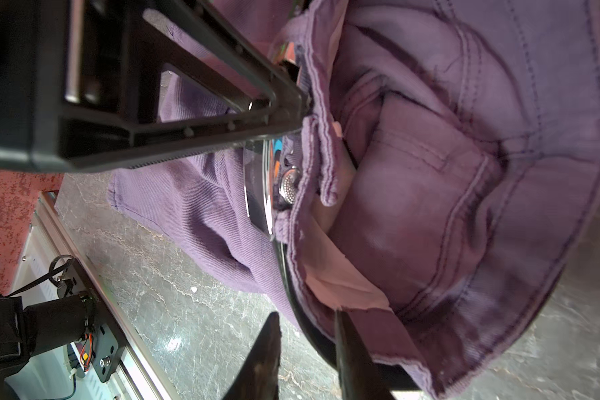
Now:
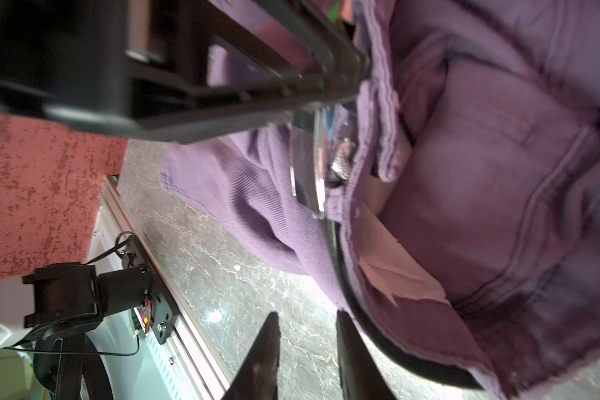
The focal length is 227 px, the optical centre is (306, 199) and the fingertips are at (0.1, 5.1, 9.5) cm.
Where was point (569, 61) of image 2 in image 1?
[475, 103]
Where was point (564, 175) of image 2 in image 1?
[474, 196]
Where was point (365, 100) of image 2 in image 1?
[306, 133]
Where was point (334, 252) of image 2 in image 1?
[283, 271]
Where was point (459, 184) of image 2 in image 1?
[393, 204]
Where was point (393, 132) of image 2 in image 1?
[331, 163]
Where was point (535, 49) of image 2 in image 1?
[449, 92]
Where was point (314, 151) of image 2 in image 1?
[262, 177]
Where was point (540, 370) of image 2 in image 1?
[461, 366]
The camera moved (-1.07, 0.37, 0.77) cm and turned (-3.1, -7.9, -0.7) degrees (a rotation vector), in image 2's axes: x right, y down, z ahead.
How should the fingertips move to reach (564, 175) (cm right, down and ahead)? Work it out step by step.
Match in image 1: (474, 196)
Lens distortion: small
With the camera's turn undone = (474, 196) rotated by (3.1, 7.9, 0.7) degrees = (529, 185)
Parallax in x = 529 − 564 = -35 px
Pixels from centre = 529 − 306 = 223 px
Depth = (focal length × move right − pixels from centre × move ahead) / parallax = (227 × (-1.07) − 223 × 0.77) / (-35) = (-242.89 − 171.71) / (-35) = -414.6 / (-35) = 11.8 cm
Right of the camera = (x − centre x) × depth / focal length = (564 − 306) × 11.8 / 227 = 13.4 cm
Down from the camera = (y − centre y) × depth / focal length = (175 − 199) × 11.8 / 227 = -1.2 cm
From the fingertips = (right, down, depth) − fingertips = (13.4, -1.2, 11.8) − (0.1, 5.1, 9.5) = (13.3, -6.3, 2.3) cm
Is that point where the fingertips would close? no
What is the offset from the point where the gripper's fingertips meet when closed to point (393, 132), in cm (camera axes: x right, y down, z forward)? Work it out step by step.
Match in image 1: (331, 163)
Lens distortion: small
With the camera's turn undone = (331, 163) rotated by (3.1, 7.9, 0.7) degrees = (364, 150)
Parallax in x = 364 − 393 = -29 px
Pixels from centre = 364 − 306 = 58 px
Depth = (focal length × move right − pixels from centre × move ahead) / parallax = (227 × (-1.07) − 58 × 0.77) / (-29) = (-242.89 − 44.66) / (-29) = -287.55 / (-29) = 9.9 cm
Right of the camera ≈ 3.8 cm
Down from the camera ≈ -2.7 cm
From the fingertips = (right, down, depth) − fingertips = (3.8, -2.7, 9.9) − (0.1, 5.1, 9.5) = (3.7, -7.8, 0.4) cm
Is that point where the fingertips would close? no
